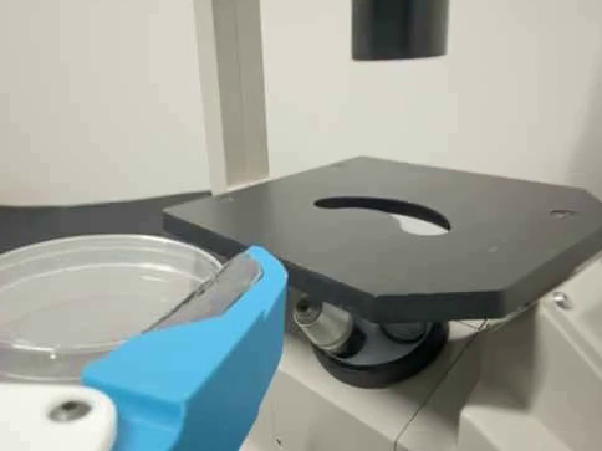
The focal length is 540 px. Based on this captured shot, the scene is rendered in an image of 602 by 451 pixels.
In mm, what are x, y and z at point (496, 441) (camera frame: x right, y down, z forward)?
(79, 88, 231)

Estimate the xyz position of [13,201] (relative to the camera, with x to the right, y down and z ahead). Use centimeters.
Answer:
(-48.3, -4.0, 88.4)

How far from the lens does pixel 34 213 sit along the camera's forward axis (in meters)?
0.876

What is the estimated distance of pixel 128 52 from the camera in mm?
817

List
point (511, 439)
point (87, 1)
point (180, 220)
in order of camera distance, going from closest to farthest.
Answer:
point (511, 439)
point (180, 220)
point (87, 1)

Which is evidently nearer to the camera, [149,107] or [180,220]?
[180,220]

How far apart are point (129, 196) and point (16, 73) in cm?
25.6

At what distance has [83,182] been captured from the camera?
0.878 meters

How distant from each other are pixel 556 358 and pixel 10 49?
0.863 m

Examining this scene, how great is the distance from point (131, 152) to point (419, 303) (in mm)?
735

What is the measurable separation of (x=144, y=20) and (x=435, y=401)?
2.340 ft

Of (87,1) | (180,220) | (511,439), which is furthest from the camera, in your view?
(87,1)

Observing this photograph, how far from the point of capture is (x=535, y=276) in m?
0.239

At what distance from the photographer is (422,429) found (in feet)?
0.946

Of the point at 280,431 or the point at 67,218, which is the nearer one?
the point at 280,431

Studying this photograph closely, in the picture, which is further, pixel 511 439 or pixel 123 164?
pixel 123 164

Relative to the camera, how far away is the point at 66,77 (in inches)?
32.44

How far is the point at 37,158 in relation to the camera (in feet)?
2.829

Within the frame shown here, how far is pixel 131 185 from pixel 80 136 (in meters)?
0.112

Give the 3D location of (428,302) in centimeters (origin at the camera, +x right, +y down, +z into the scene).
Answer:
(5.1, 3.1, 22.4)

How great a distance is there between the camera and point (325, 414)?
324 millimetres

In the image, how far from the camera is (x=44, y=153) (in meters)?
0.860
